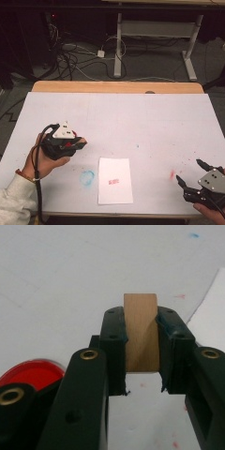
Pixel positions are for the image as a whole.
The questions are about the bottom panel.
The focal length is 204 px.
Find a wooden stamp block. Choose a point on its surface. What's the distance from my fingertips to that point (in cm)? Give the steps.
Where the fingertips would meet: pixel (137, 328), depth ≈ 10.8 cm
Wooden stamp block: pixel (141, 332), depth ≈ 10.2 cm
Forward = object depth - fingertip depth = 10.2 - 10.8 = -0.6 cm
Right of the fingertips ≈ 0.2 cm
Down from the fingertips ≈ 0.2 cm
Total distance = √(forward² + right² + down²) = √((-0.6)² + 0.2² + 0.2²) = 0.7 cm
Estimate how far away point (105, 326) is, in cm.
9.2
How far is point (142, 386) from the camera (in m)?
0.180
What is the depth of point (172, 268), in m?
0.234
